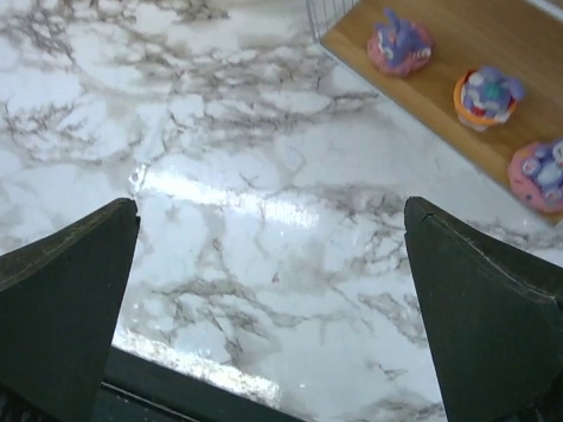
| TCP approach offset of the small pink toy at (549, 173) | 15 centimeters. |
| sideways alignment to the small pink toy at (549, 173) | 23 centimeters to the right. |
